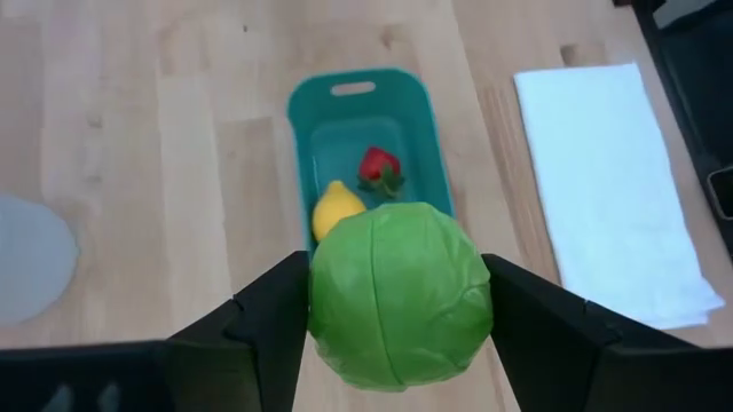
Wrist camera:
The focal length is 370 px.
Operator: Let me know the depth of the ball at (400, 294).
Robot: about 3.7 inches
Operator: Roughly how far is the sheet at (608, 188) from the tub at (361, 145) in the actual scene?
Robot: about 8.6 inches
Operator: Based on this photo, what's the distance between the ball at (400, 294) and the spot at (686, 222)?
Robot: about 14.0 inches
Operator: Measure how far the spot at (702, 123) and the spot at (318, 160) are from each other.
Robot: about 14.1 inches
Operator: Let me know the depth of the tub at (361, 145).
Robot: about 12.5 inches
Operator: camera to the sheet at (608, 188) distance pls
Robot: about 12.7 inches
